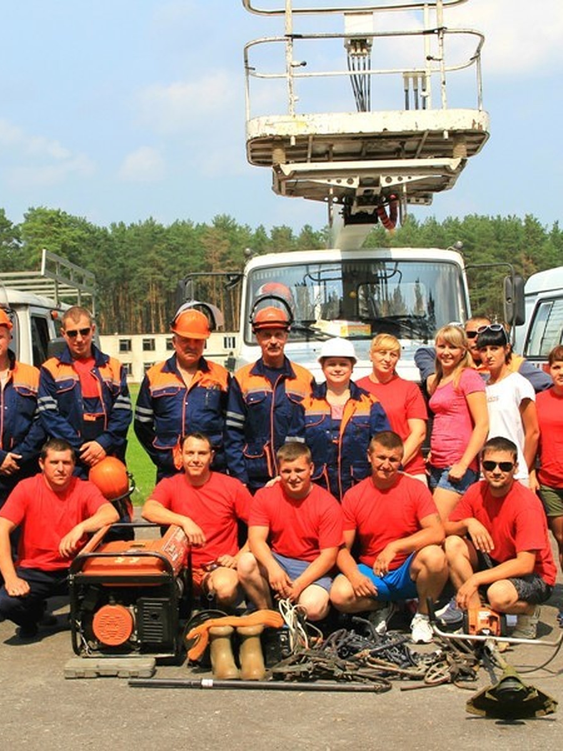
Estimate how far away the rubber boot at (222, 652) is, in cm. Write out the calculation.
Opposite edges: (219, 626), (226, 679)
Actual span ≈ 29.4 cm
Span in the image = √((226 − 219)² + (679 − 626)²) = 53 px
Focal length ≈ 1080 px
Depth = focal length × actual span / span in the image = 1080 × 29.4 / 53 = 599.1 cm
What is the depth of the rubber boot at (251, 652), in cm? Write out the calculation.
Opposite edges: (249, 626), (253, 680)
Actual span ≈ 29.5 cm
Span in the image = √((253 − 249)² + (680 − 626)²) = 54 px
Depth = focal length × actual span / span in the image = 1080 × 29.5 / 54 = 590.0 cm
